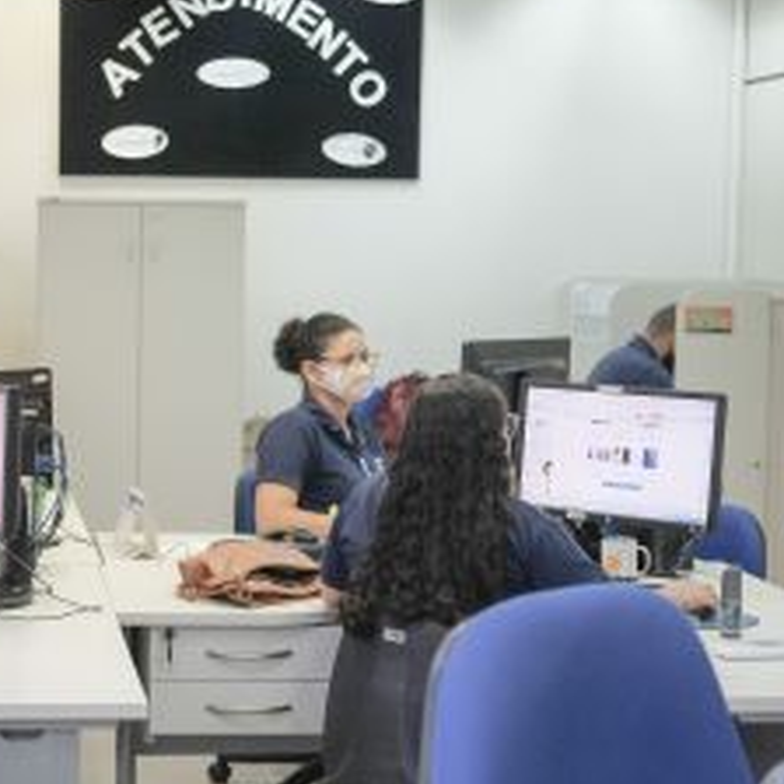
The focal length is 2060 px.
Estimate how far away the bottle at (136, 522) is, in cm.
484.2
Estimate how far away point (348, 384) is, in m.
5.34
